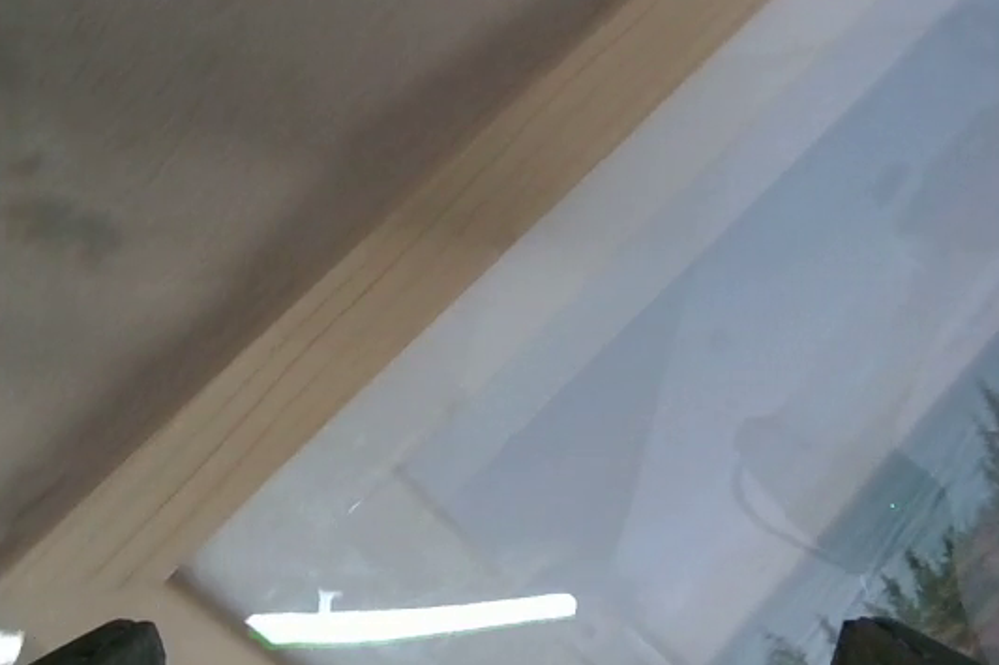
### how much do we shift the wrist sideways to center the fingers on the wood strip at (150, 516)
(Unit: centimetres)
6.9cm to the left or so.

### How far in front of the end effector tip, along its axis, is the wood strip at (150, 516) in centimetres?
Close to 4.9cm.

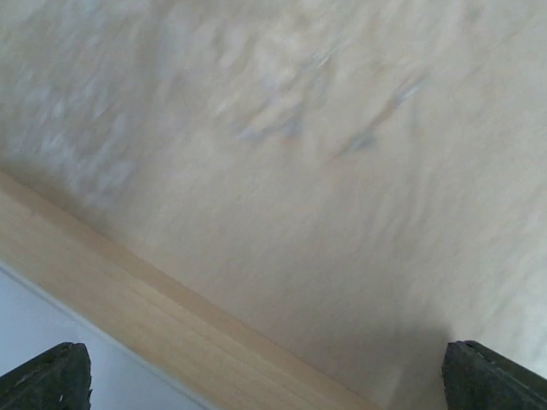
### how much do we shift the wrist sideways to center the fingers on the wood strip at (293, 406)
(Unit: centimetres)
0.6cm to the right or so.

